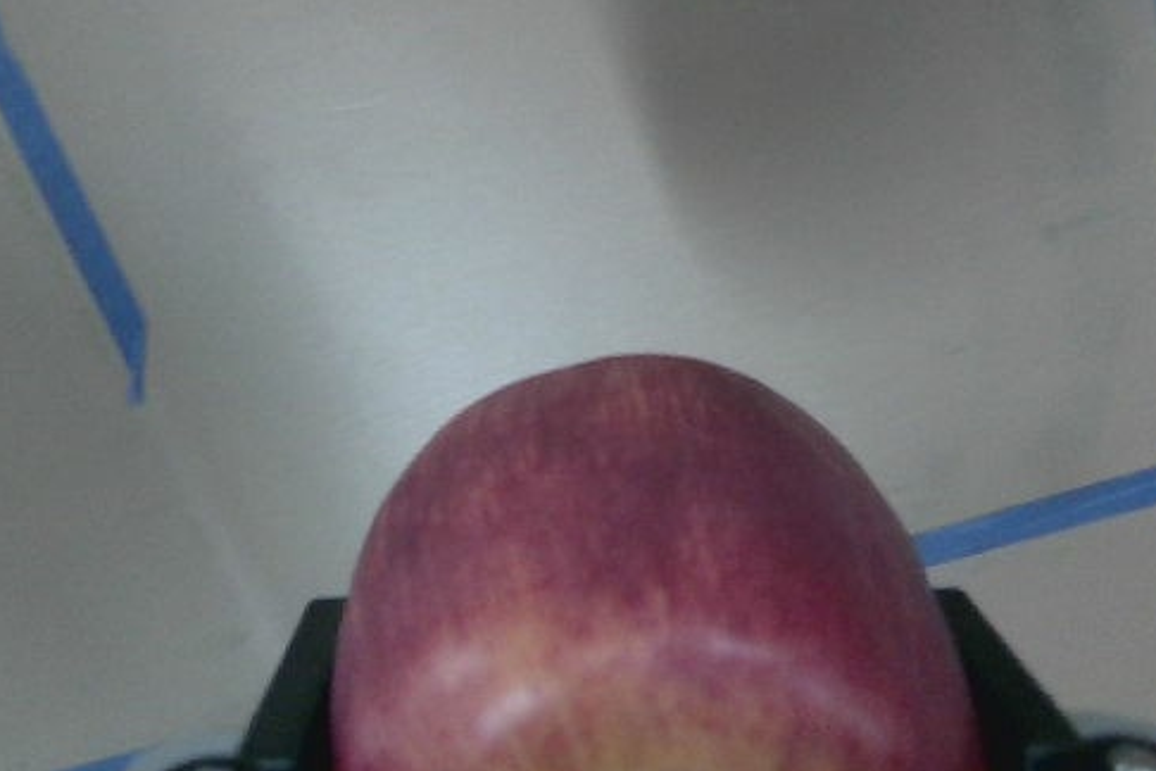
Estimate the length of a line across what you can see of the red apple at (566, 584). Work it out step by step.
Real span ≈ 6.4 cm
Endpoints: (353, 584), (926, 584)
Span in pixels = 926 - 353 = 573 px
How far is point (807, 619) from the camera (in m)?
0.103
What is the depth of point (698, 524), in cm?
10.9
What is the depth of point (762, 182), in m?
0.242
